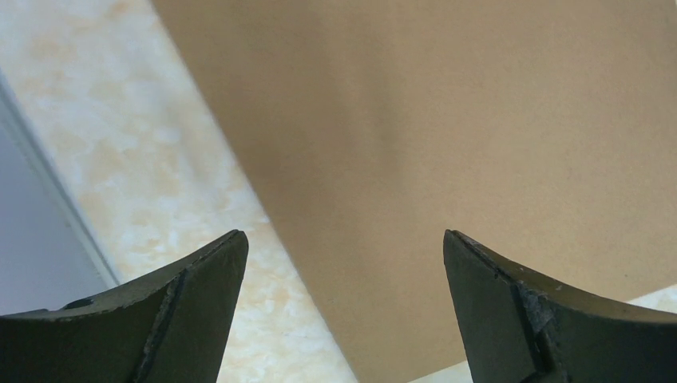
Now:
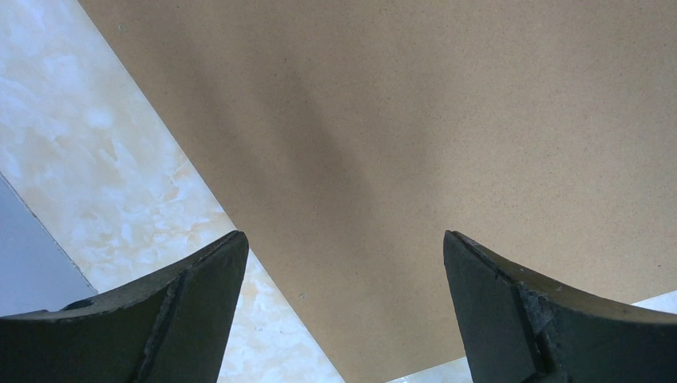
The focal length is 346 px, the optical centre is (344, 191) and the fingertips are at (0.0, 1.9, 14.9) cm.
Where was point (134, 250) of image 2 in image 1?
[178, 255]
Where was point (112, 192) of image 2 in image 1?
[166, 201]
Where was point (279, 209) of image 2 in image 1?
[319, 221]
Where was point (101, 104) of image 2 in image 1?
[172, 123]
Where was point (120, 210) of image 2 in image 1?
[172, 218]
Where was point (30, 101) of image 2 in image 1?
[107, 118]
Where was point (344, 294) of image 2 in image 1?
[368, 299]
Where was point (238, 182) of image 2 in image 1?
[285, 196]
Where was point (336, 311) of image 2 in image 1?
[359, 316]
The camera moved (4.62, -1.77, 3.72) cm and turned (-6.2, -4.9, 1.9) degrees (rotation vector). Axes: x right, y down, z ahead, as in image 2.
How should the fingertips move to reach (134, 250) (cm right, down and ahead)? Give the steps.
Same point in image 1: (178, 255)
Lens distortion: small
Without the rotation = (178, 255) rotated by (6.2, 4.9, -1.9) degrees = (217, 220)
Shift in x = 217 - 134 = 83 px
Pixels from centre = 217 - 344 = -127 px
Depth = (focal length * move right - pixels from centre * move ahead) / shift = (346 * 4.62 - (-127) * 3.72) / 83 = (1598.52 - (-472.44)) / 83 = 2070.96 / 83 = 25.0 cm
Right of the camera = (x - centre x) * depth / focal length = (134 - 344) * 25.0 / 346 = -15.2 cm
Down from the camera = (y - centre y) * depth / focal length = (250 - 191) * 25.0 / 346 = 4.3 cm
From the fingertips = (right, down, depth) - fingertips = (-15.2, 4.3, 25.0) - (0.0, 1.9, 14.9) = (-15.2, 2.4, 10.1) cm
Between the fingers? no
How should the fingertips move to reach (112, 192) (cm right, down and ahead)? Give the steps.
Same point in image 1: (166, 201)
Lens distortion: small
Without the rotation = (166, 201) rotated by (6.2, 4.9, -1.9) degrees = (201, 169)
Shift in x = 201 - 112 = 89 px
Pixels from centre = 201 - 344 = -143 px
Depth = (focal length * move right - pixels from centre * move ahead) / shift = (346 * 4.62 - (-143) * 3.72) / 89 = (1598.52 - (-531.96)) / 89 = 2130.48 / 89 = 23.9 cm
Right of the camera ~ -16.2 cm
Down from the camera ~ 0.1 cm
From the fingertips = (right, down, depth) - fingertips = (-16.2, 0.1, 23.9) - (0.0, 1.9, 14.9) = (-16.2, -1.8, 9.0) cm
Between the fingers? no
